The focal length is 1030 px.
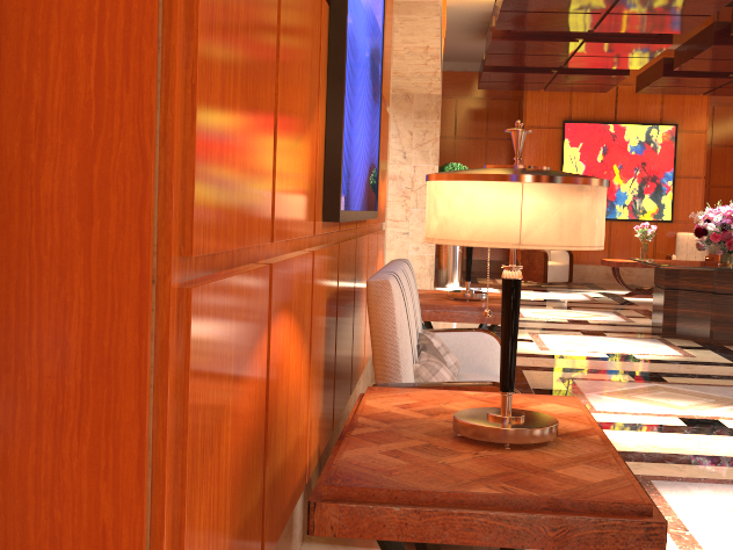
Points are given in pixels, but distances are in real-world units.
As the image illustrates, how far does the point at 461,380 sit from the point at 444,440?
86.3 inches

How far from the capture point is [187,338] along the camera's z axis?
5.50ft

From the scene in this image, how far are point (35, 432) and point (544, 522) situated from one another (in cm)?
102

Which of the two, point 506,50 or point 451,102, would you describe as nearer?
point 506,50

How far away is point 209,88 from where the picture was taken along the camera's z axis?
1732 mm

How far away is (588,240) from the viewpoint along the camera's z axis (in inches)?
96.1

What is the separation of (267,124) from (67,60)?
76cm

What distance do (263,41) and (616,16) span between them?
9.26 m

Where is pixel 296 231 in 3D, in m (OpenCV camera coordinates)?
(-0.19, -0.12, 2.83)

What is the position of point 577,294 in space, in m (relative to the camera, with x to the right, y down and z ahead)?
(3.21, 0.29, 15.67)

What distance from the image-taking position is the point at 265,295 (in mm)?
2369

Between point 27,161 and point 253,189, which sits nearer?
point 27,161

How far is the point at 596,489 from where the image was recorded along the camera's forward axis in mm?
2174

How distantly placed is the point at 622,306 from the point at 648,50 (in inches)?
132

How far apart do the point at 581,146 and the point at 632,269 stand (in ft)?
7.80

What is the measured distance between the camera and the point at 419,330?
15.2ft

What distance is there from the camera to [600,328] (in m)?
10.9

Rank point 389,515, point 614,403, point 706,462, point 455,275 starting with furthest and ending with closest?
point 455,275 > point 614,403 > point 706,462 > point 389,515

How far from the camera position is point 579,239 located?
2420mm

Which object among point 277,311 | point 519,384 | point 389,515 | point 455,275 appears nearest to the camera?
point 389,515

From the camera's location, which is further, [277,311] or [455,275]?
[455,275]

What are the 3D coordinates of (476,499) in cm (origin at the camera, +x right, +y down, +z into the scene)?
(22, 46, 210)

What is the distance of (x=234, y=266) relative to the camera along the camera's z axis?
2118 millimetres
